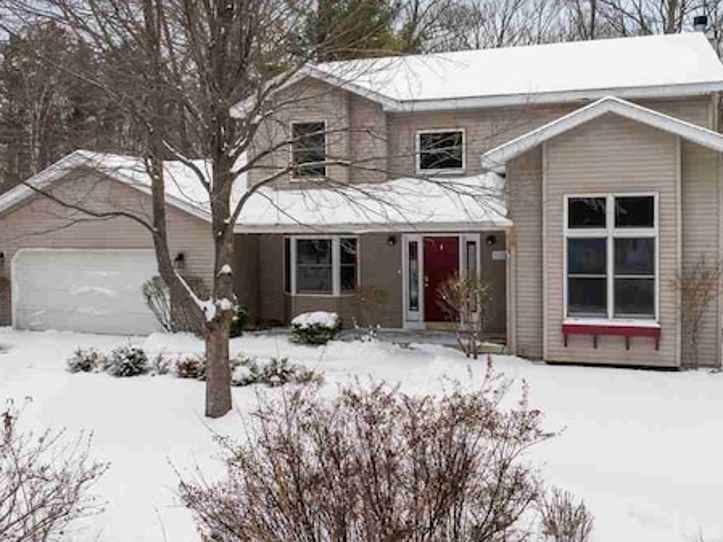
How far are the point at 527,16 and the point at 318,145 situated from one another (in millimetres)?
17998

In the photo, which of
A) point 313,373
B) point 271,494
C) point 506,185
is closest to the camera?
point 271,494

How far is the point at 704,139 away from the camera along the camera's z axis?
411 inches

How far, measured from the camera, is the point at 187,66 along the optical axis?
7765 mm

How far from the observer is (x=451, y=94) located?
1392 centimetres

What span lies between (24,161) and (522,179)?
593 inches

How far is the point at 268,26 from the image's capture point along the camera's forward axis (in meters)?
7.49

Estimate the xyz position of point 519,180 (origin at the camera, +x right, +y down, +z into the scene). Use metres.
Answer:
(3.02, -1.73, 11.93)

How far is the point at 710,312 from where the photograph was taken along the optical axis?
36.3 feet

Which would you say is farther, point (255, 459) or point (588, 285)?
point (588, 285)

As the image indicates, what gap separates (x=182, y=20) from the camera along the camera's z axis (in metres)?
7.37

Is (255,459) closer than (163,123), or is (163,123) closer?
(255,459)

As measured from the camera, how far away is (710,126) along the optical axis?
12.7 metres

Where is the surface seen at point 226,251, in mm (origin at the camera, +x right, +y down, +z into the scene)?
(-1811, -264, 8496)

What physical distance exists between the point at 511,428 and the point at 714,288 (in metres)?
8.03

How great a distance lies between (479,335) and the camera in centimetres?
1321

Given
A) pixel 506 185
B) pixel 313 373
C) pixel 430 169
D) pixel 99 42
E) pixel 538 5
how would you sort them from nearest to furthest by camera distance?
pixel 99 42 < pixel 313 373 < pixel 506 185 < pixel 430 169 < pixel 538 5

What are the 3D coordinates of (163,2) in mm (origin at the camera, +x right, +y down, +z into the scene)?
(-2409, -3278, 7631)

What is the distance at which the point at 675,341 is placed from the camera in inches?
430

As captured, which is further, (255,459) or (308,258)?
(308,258)

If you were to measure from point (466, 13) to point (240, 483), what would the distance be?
21.9m

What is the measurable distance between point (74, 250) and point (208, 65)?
9.82 m

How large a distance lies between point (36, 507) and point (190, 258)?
393 inches
